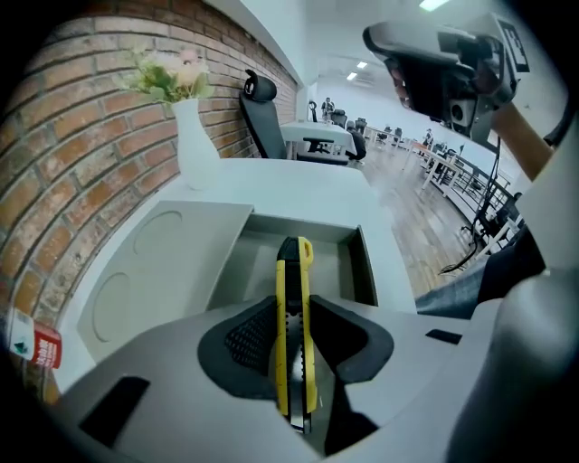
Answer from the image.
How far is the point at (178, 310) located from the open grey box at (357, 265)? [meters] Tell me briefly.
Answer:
Straight-line distance, the point at (178, 310) to the open grey box at (357, 265): 0.173 meters.
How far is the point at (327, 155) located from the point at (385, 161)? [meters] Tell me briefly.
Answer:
Straight-line distance, the point at (327, 155) to the point at (385, 161): 3.687 meters.
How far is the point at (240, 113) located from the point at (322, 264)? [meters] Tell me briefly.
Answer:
Straight-line distance, the point at (240, 113) to the point at (322, 264): 0.874 meters.
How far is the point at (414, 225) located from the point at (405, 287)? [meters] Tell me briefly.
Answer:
Straight-line distance, the point at (414, 225) to the point at (405, 287): 1.797 meters.
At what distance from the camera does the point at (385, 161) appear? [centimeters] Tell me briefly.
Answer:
The estimated depth of the point at (385, 161) from the camera is 297.3 centimeters.
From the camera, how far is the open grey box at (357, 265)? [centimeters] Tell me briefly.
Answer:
Along the camera's viewing axis, the open grey box at (357, 265) is 14.1 centimeters out.
